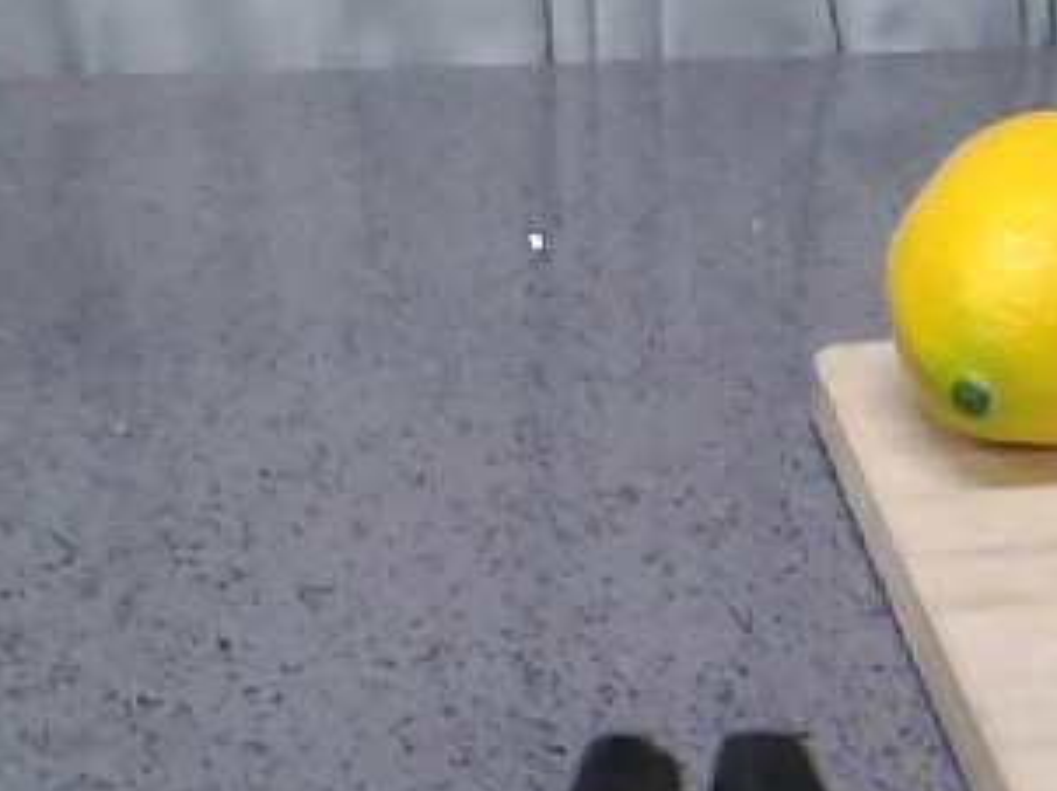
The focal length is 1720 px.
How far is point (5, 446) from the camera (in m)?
0.429
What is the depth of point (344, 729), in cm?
32.5
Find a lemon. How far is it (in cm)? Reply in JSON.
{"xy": [1041, 264], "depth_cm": 35.2}
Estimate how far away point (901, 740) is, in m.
0.323
